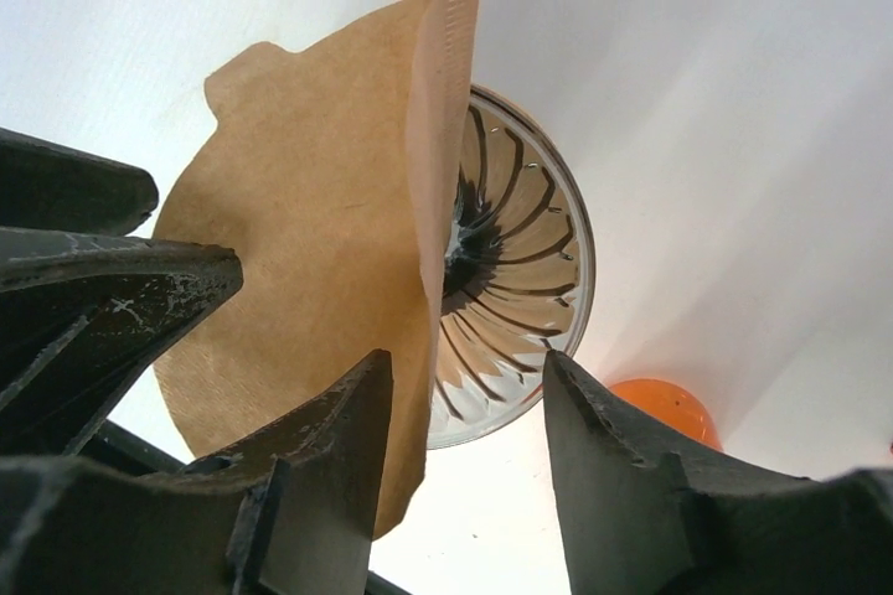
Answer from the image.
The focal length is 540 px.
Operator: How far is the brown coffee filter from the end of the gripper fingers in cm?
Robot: About 6.1 centimeters
